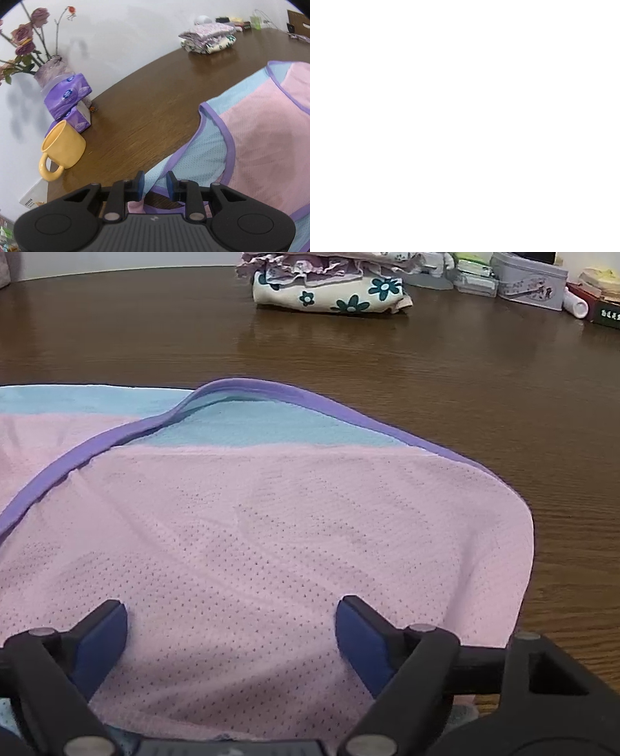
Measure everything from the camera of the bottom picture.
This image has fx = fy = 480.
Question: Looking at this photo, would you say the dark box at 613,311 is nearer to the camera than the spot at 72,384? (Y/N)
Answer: N.

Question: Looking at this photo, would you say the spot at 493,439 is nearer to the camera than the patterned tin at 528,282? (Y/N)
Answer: Y.

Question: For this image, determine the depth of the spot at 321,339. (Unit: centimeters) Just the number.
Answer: 39.3

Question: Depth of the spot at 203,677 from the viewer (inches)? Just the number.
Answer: 5.8

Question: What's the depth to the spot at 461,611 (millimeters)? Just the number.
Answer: 163

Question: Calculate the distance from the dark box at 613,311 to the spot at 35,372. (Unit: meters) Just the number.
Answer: 0.734

